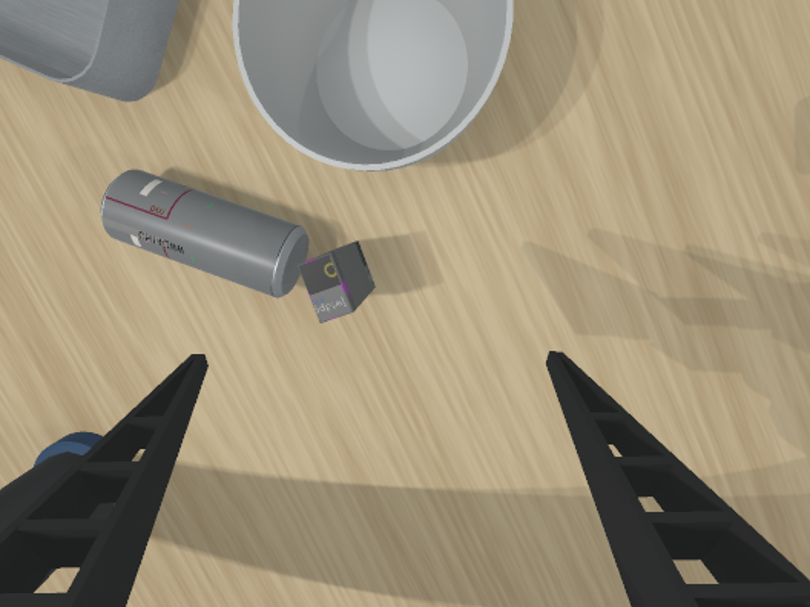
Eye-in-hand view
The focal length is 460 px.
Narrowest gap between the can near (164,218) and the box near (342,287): 16 mm
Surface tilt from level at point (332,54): 0 deg
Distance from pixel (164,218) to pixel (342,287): 134 mm
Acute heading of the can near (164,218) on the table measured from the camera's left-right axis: 19 deg
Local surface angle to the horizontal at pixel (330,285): 0 deg
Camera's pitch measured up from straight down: 14 deg
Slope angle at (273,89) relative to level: 84 deg
